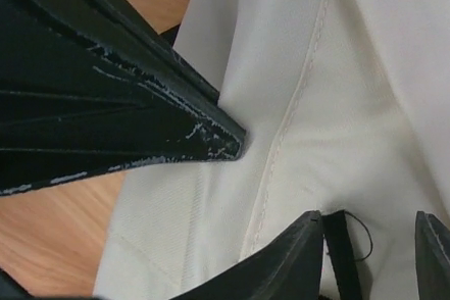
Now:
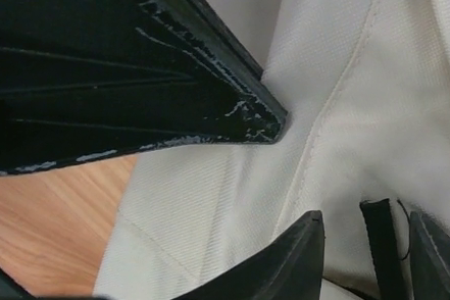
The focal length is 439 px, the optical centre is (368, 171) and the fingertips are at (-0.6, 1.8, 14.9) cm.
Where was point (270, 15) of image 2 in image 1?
[227, 45]
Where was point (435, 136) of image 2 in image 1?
[383, 149]
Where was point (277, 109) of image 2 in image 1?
[234, 129]
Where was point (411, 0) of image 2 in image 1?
[351, 26]
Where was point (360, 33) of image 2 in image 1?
[305, 58]
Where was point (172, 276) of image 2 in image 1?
[159, 283]
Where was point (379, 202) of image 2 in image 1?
[336, 212]
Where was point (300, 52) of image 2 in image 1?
[251, 78]
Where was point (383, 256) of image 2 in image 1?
[341, 264]
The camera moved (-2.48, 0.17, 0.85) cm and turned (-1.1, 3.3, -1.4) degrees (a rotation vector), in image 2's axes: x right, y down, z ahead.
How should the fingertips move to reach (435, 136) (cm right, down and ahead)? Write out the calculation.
In image 1: (383, 149)
Lens distortion: small
Corrected for the turn = (383, 149) rotated by (1.1, -3.3, 1.4) degrees = (358, 141)
Disparity in x = 358 - 435 = -77 px
Pixels from centre = 358 - 368 = -10 px
Depth = (focal length · move right - pixels from centre · move ahead) / disparity = (439 · (-2.48) - (-10) · 0.85) / (-77) = (-1088.72 - (-8.5)) / (-77) = -1080.22 / (-77) = 14.0 cm
Right of the camera = (x - centre x) · depth / focal length = (435 - 368) · 14.0 / 439 = 2.1 cm
Down from the camera = (y - centre y) · depth / focal length = (136 - 171) · 14.0 / 439 = -1.1 cm
Offset = (right, down, depth) - fingertips = (2.1, -1.1, 14.0) - (-0.6, 1.8, 14.9) = (2.7, -2.9, -0.9) cm
Between the fingers? no
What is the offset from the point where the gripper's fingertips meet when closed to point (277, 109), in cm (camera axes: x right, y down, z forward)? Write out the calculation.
In image 1: (234, 129)
Lens distortion: small
Corrected for the turn = (234, 129) rotated by (1.1, -3.3, 1.4) degrees = (207, 116)
Disparity in x = 207 - 277 = -70 px
Pixels from centre = 207 - 368 = -161 px
Depth = (focal length · move right - pixels from centre · move ahead) / disparity = (439 · (-2.48) - (-161) · 0.85) / (-70) = (-1088.72 - (-136.85)) / (-70) = -951.87 / (-70) = 13.6 cm
Right of the camera = (x - centre x) · depth / focal length = (277 - 368) · 13.6 / 439 = -2.8 cm
Down from the camera = (y - centre y) · depth / focal length = (109 - 171) · 13.6 / 439 = -1.9 cm
Offset = (right, down, depth) - fingertips = (-2.8, -1.9, 13.6) - (-0.6, 1.8, 14.9) = (-2.2, -3.7, -1.3) cm
Between the fingers? no
